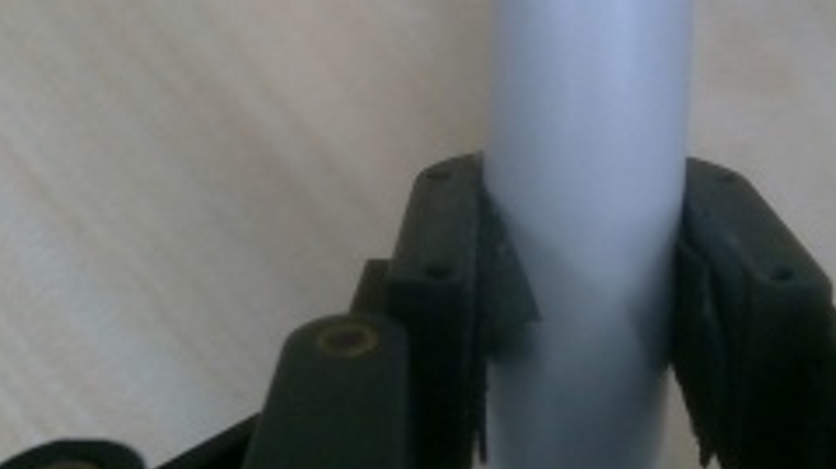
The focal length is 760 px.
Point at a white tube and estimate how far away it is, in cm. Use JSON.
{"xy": [589, 106], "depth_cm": 8.4}
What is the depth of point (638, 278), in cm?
8.7
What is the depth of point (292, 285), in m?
0.14
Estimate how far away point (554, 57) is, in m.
0.08
